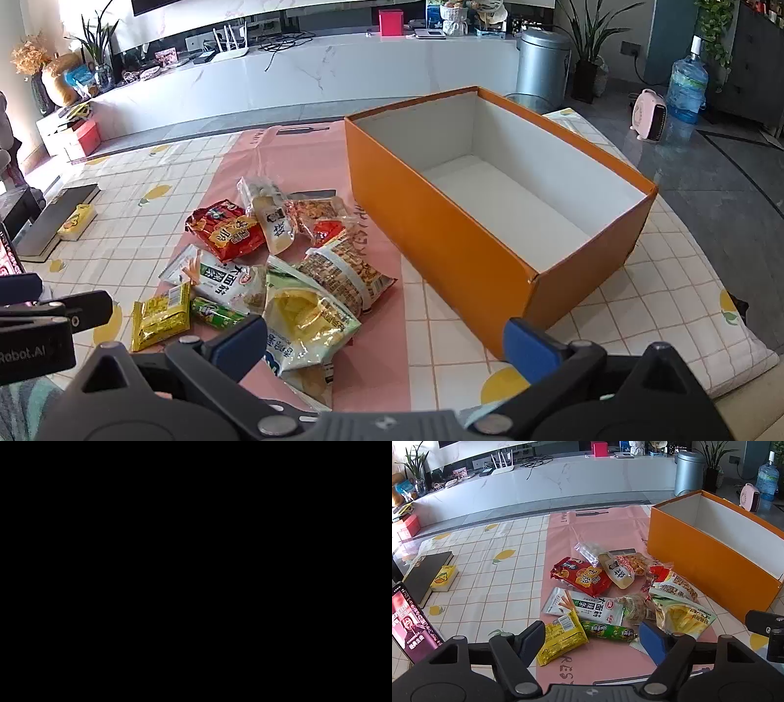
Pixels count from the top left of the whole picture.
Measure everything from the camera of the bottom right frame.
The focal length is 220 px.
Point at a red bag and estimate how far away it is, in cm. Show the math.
Position in the image: (579, 576)
Opposite edges: (555, 563), (608, 588)
Span in the image = sqrt((608 - 555)^2 + (588 - 563)^2) = 59 px
True span: about 11.4 cm
Depth = focal length * true span / span in the image = 220 * 11.4 / 59 = 42.5 cm
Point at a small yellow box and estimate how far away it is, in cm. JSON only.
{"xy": [442, 577], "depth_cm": 42.8}
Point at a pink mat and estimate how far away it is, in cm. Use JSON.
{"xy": [562, 529], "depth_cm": 56.3}
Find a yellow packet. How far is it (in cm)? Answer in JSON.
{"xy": [562, 636], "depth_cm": 31.5}
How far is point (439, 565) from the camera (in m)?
0.471
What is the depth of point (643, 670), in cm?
27.9
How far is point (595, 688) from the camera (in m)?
0.061
